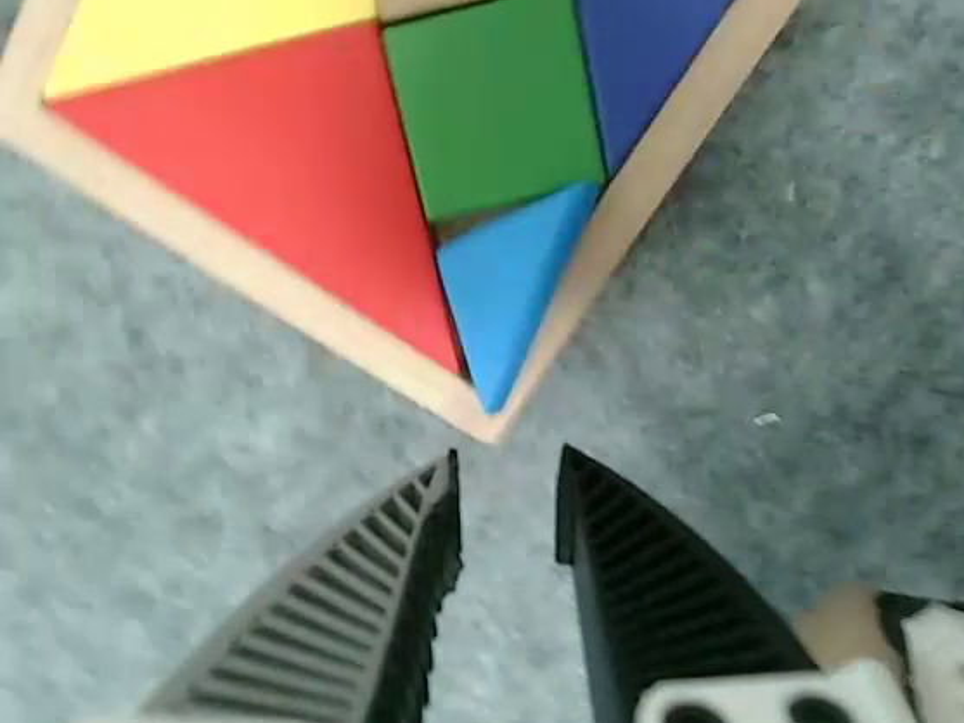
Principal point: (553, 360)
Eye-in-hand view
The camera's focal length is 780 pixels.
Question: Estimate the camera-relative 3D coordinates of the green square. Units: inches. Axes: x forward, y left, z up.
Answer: [5.8, 0.5, 2.1]

